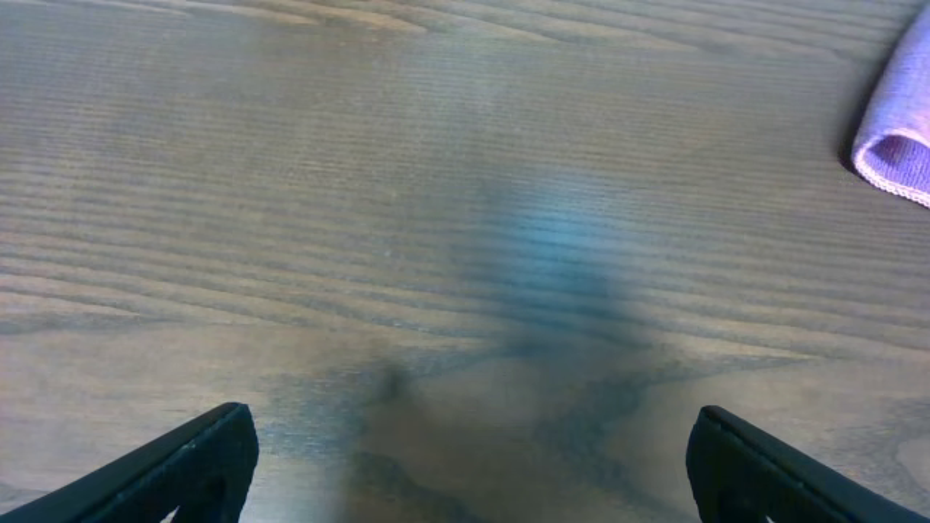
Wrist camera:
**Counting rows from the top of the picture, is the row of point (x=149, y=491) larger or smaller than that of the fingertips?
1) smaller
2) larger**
2

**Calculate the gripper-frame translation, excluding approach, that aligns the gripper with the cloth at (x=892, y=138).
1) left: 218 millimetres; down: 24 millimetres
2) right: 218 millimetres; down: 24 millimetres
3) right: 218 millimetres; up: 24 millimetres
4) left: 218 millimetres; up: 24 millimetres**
3

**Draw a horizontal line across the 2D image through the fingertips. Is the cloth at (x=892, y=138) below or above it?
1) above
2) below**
1

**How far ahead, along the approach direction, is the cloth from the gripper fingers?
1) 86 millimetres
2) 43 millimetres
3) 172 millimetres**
3

